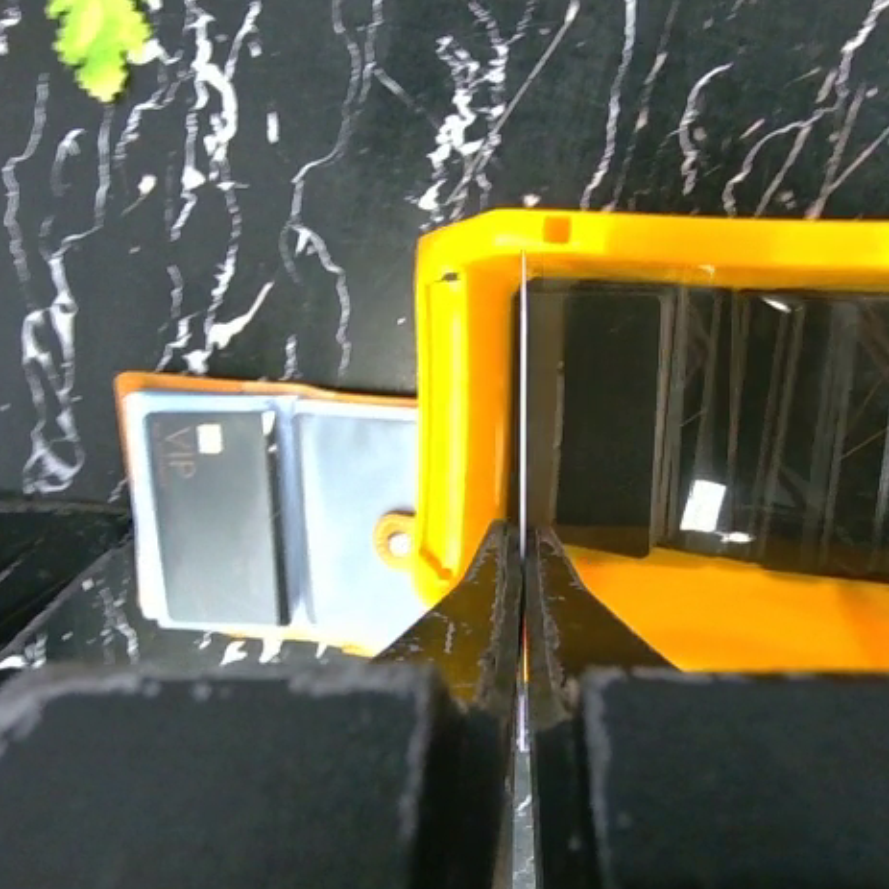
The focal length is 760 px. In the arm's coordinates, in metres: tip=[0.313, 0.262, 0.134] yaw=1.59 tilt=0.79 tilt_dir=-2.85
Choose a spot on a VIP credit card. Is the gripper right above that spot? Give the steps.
VIP credit card: pixel (212, 459)
Spot straight below the gripper: (614, 470)
Offset right in the image ≈ -0.152 m
Offset up in the image ≈ 0.001 m
Image right, in the arm's axes = (cos(yaw), sin(yaw)) = (cos(1.59), sin(1.59)) = (-0.019, 1.000)
Image up, in the arm's axes = (-sin(yaw), cos(yaw)) = (-1.000, -0.019)
Move = offset right * image right + offset up * image up = -0.152 * (-0.019, 1.000) + 0.001 * (-1.000, -0.019) = (0.002, -0.152) m
Target = tip + move = (0.313, 0.262) + (0.002, -0.152) = (0.315, 0.110) m
Distance to move = sqrt(0.002^2 + (-0.152)^2) = 0.152 m
Lined up (within 0.02 m)? 0.152 >= 0.02, so no
